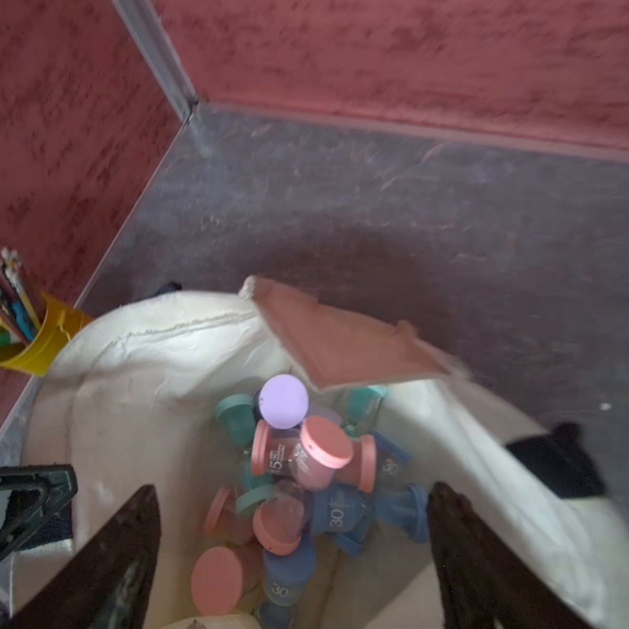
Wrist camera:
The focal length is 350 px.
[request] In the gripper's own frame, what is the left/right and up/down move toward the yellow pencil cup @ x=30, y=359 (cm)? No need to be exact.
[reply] Move 29 cm left and 13 cm down.
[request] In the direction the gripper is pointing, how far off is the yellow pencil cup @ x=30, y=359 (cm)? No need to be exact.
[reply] I'd say 26 cm.
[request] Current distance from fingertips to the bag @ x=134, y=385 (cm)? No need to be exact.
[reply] The gap is 22 cm.
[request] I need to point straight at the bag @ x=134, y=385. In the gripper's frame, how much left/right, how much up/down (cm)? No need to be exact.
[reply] Move the gripper 12 cm left and 8 cm down.
